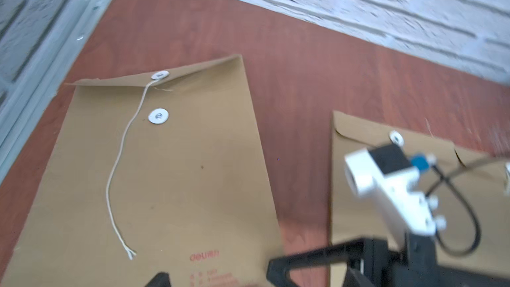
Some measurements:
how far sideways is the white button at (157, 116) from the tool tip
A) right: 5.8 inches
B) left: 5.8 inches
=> B
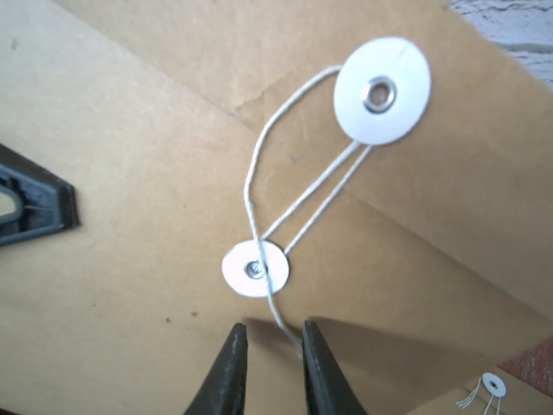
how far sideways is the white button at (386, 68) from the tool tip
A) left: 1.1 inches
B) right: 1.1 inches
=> B
